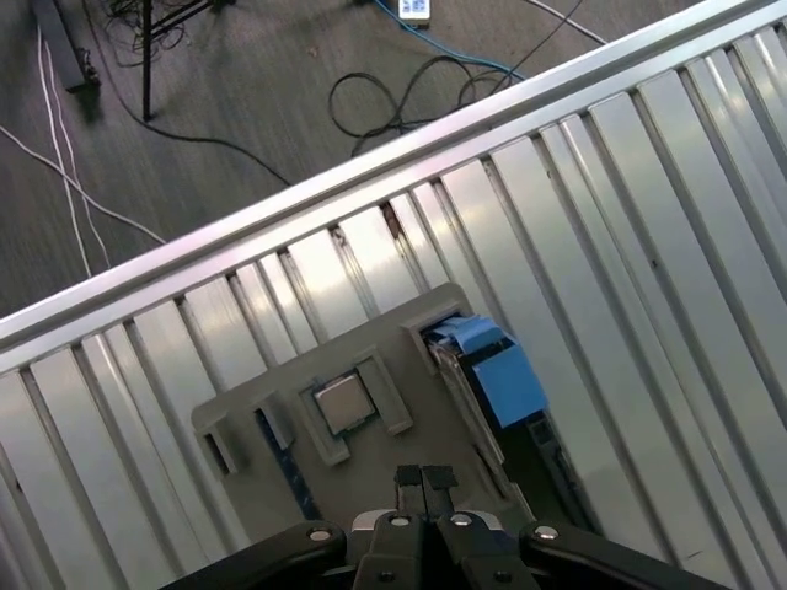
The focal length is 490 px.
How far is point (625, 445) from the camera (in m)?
0.345
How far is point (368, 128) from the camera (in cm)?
120.3
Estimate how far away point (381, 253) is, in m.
0.347
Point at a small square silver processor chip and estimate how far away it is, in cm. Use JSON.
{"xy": [346, 406], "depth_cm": 32.5}
